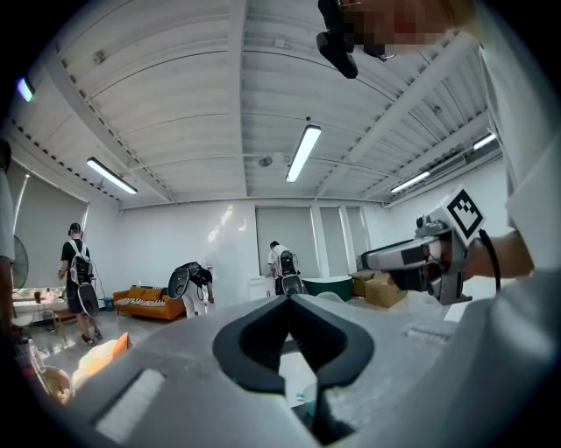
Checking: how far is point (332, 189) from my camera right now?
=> 339.0 cm
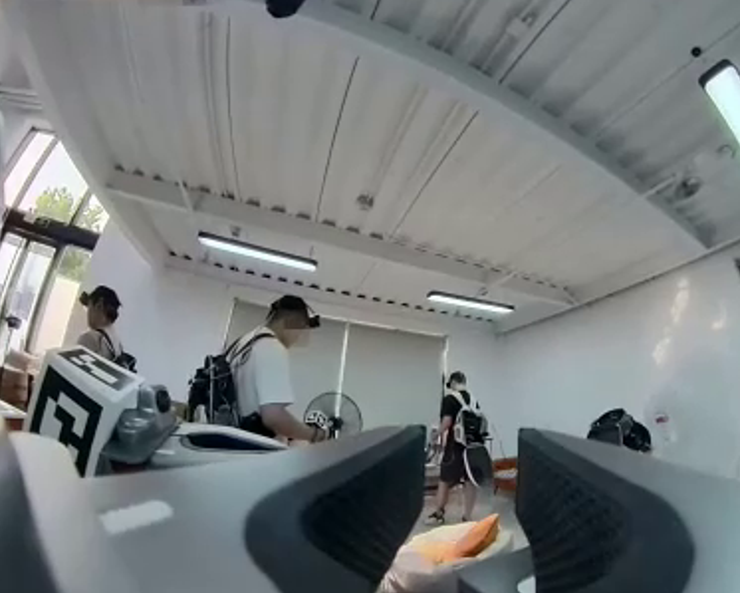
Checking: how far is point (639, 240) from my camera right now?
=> 205.2 cm
